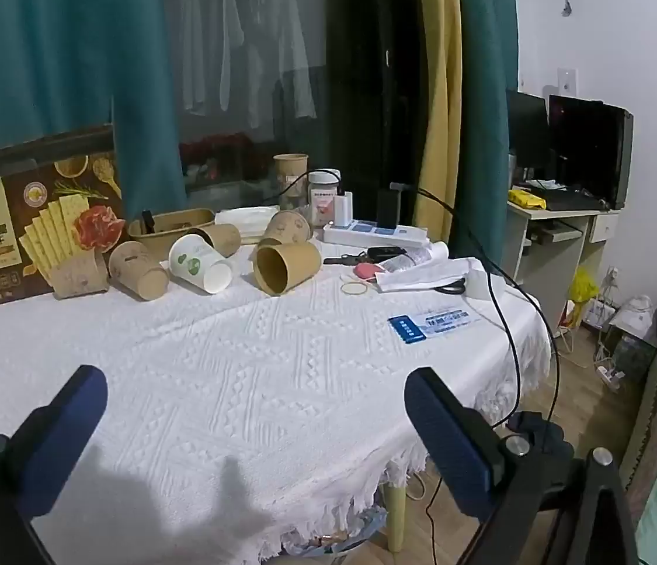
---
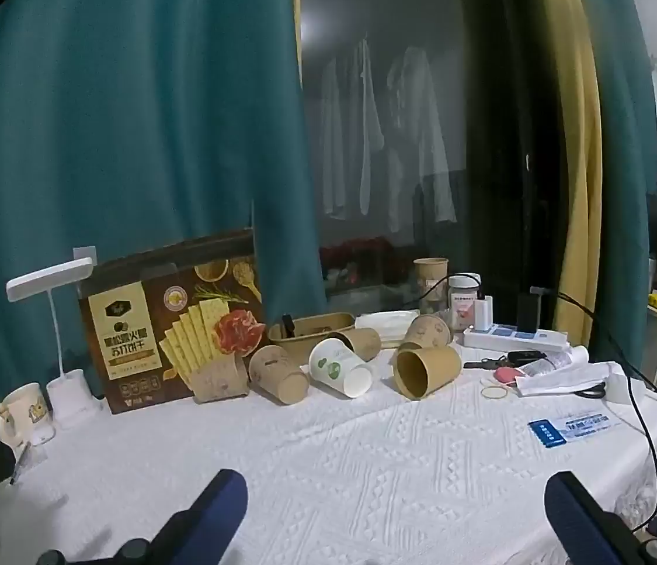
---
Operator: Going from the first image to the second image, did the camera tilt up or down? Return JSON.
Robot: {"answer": "up"}
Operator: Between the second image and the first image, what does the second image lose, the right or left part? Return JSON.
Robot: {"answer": "right"}
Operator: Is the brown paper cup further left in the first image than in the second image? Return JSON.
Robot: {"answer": "yes"}
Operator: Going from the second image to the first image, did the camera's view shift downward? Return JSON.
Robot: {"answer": "yes"}
